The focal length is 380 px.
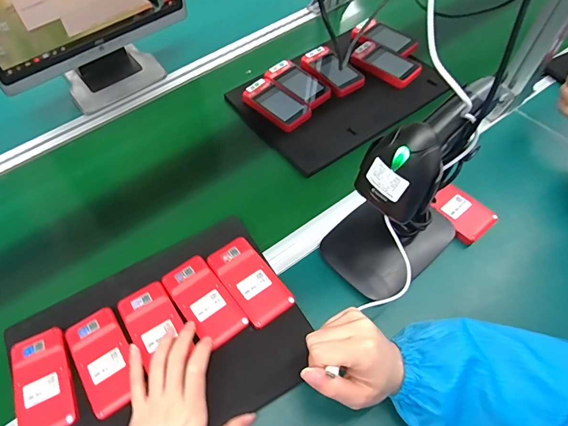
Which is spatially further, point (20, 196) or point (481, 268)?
point (20, 196)

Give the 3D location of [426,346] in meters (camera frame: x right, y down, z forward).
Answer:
(0.145, 0.138, 0.395)

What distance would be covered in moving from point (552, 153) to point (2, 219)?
2.531 m

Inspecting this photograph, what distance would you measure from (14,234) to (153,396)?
2290mm

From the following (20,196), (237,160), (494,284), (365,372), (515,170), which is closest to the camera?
(365,372)

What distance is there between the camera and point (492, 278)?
0.534m

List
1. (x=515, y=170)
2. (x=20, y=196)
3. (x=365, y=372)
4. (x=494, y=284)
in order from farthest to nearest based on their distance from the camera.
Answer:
(x=20, y=196) > (x=515, y=170) > (x=494, y=284) > (x=365, y=372)

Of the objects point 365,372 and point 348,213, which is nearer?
point 365,372

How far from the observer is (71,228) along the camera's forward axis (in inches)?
93.70

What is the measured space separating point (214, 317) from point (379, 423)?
220 millimetres

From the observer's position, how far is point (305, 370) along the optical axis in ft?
1.096

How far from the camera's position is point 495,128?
2.344 feet

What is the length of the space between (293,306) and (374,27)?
25.07 inches

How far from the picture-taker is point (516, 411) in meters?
0.373

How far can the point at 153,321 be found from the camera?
1.469ft

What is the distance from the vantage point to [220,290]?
47.6 cm

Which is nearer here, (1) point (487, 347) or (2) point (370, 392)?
(2) point (370, 392)

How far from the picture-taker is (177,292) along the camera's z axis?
472 millimetres

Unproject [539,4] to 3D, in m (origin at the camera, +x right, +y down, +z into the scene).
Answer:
(0.364, -0.298, 0.604)

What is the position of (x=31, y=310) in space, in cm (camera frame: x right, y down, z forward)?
(-147.8, 57.1, 203.9)

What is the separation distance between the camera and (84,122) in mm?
720

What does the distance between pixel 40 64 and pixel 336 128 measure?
54.0cm

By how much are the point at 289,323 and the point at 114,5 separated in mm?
631
